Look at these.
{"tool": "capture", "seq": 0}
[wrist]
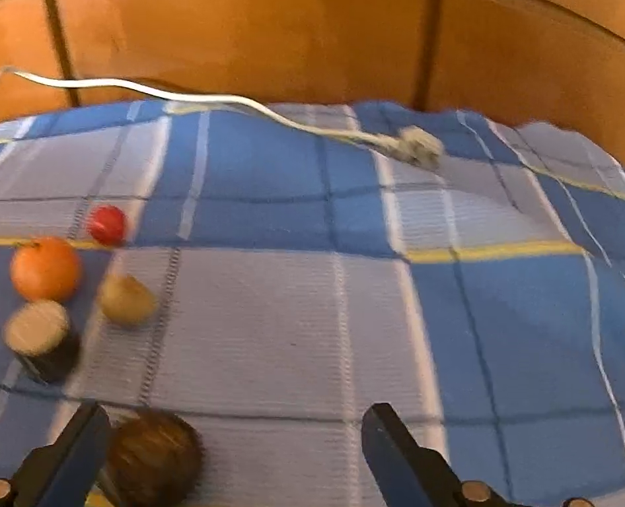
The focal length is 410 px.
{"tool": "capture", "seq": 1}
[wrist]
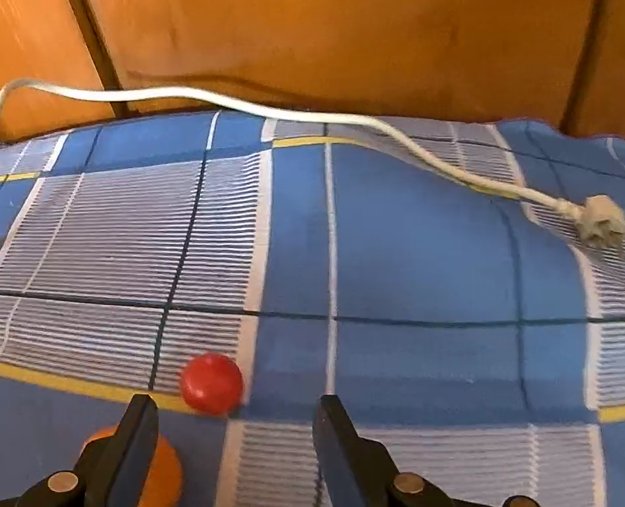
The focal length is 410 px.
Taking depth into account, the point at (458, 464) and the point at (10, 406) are 21 centimetres apart.
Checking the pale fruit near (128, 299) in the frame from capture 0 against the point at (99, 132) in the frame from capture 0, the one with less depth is the pale fruit near (128, 299) in the frame from capture 0.
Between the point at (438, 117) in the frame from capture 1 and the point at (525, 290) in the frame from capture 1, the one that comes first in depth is the point at (525, 290) in the frame from capture 1.
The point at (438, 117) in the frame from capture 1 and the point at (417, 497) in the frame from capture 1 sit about 29 centimetres from each other.
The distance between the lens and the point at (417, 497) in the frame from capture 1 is 7 centimetres.
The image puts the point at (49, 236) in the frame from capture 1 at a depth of 21 centimetres.
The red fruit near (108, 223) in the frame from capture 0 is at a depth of 22 centimetres.
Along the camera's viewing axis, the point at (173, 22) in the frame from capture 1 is 24 centimetres out.
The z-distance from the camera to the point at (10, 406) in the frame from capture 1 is 14 centimetres.
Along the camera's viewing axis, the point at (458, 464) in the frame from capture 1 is 14 centimetres out.
